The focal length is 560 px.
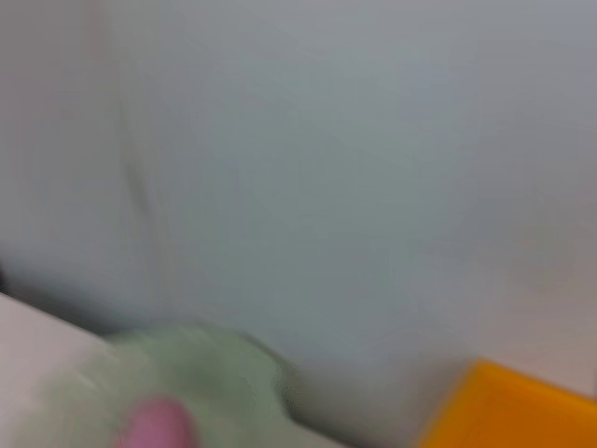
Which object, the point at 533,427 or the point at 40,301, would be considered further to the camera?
the point at 40,301

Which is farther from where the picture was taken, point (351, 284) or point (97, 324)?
point (97, 324)

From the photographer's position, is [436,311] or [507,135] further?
[436,311]

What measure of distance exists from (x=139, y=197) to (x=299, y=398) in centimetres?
24.0

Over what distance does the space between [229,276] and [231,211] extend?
0.069m

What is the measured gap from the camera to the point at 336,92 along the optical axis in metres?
0.359

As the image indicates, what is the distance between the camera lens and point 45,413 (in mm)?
464

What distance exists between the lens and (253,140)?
0.419 m

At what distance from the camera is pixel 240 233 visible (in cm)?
47.3

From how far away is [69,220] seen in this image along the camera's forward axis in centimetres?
63.9

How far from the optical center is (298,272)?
0.450 m

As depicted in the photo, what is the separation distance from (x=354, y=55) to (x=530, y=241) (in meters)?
0.149

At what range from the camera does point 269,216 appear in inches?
17.47

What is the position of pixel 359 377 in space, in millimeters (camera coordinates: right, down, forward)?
(44, 123, 459)

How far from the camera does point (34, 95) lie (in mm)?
573

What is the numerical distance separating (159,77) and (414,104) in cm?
22.1

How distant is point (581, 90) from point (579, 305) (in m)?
0.123

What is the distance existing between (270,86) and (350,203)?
97 mm

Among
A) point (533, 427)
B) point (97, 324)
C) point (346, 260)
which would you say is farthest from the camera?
point (97, 324)

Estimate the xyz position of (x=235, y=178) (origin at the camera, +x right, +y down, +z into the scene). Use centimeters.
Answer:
(-5.5, -3.7, 44.8)

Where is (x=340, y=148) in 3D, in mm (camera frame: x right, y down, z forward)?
(23, -51, 376)

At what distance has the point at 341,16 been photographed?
33.5 cm

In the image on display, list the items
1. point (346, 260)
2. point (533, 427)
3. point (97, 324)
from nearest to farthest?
point (533, 427)
point (346, 260)
point (97, 324)
